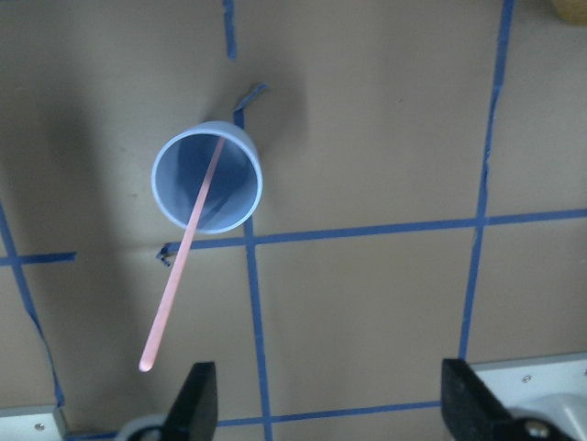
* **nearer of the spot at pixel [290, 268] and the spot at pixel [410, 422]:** The spot at pixel [290, 268]
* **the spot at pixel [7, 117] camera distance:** 383 mm
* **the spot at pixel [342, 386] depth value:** 526 mm
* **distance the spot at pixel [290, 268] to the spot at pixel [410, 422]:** 279 mm
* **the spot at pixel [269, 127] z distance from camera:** 402 mm
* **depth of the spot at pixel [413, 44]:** 383 mm
